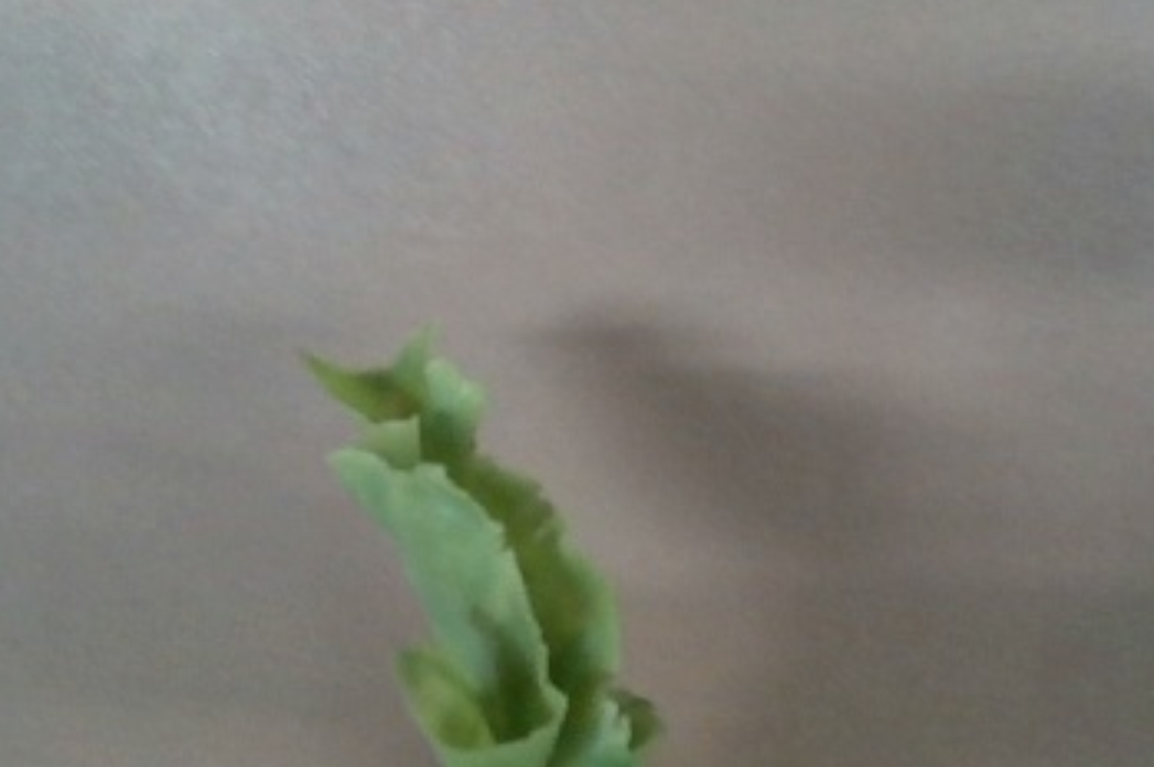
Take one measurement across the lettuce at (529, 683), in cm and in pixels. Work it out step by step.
Real size ≈ 2.5 cm
Endpoints: (432, 747), (616, 628)
Apparent size = sqrt((616 - 432)^2 + (747 - 628)^2) = 219 px
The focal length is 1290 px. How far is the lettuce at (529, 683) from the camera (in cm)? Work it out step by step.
Depth = focal length * real size / apparent size = 1290 * 2.5 / 219 = 14.7 cm
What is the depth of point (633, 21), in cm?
21.0
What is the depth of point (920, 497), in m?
0.22
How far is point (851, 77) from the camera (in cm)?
20.9
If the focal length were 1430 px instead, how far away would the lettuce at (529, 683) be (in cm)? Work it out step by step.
Depth = focal length * real size / apparent size = 1430 * 2.5 / 219 = 16.3 cm
